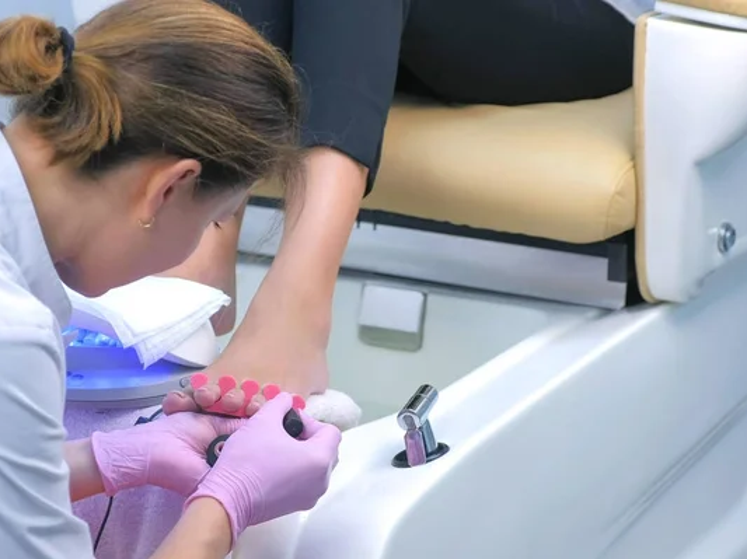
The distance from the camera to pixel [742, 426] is 2.77 m.
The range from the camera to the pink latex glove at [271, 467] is 1.89 m.
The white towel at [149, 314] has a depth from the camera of 2.15 m.
